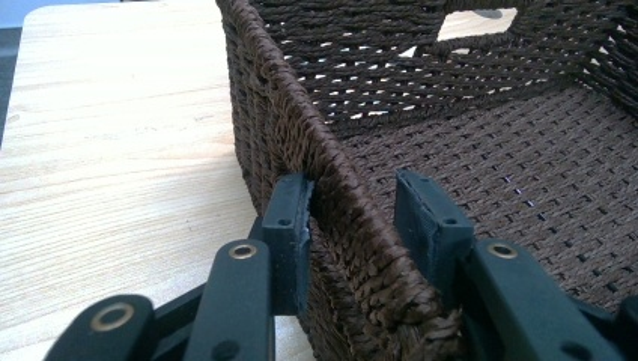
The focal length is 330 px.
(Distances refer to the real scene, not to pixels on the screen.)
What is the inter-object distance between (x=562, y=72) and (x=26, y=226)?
44.3cm

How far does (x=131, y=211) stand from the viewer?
20.4 cm

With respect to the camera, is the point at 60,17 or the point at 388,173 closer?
the point at 388,173

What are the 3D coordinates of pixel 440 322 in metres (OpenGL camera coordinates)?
(0.023, -0.027, -0.061)

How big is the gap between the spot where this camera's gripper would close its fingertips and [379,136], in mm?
156

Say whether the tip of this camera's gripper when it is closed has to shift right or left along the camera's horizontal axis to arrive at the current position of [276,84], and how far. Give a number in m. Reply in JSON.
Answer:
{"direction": "left", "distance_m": 0.024}

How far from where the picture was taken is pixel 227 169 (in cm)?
23.4

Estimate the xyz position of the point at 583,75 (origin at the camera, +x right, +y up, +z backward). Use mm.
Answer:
(262, 104, -322)

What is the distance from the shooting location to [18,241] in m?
0.18

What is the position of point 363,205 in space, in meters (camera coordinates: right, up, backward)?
(0.010, -0.006, -0.077)

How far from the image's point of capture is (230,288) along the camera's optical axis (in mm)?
60

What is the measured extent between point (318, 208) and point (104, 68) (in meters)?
0.29

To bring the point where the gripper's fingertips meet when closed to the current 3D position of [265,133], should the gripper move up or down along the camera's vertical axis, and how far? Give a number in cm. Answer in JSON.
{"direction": "up", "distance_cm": 3.1}

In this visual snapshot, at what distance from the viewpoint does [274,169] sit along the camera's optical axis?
0.16 meters

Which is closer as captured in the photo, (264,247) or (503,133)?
(264,247)

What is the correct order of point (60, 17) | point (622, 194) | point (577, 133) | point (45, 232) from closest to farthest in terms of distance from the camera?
1. point (45, 232)
2. point (622, 194)
3. point (577, 133)
4. point (60, 17)

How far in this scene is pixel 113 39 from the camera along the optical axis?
1.032 feet

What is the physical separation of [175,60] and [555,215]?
0.34m

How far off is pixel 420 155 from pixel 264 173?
12.7 cm

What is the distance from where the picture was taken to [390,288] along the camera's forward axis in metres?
0.07

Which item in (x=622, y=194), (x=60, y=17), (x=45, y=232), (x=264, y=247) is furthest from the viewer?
(x=60, y=17)

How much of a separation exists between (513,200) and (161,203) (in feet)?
0.80

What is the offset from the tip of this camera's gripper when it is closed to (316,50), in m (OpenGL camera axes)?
(-0.011, 0.090, -0.092)

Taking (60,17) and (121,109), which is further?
(60,17)

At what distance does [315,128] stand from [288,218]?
29 mm

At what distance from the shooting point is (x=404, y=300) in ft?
0.21

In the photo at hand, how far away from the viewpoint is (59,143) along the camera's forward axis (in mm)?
230
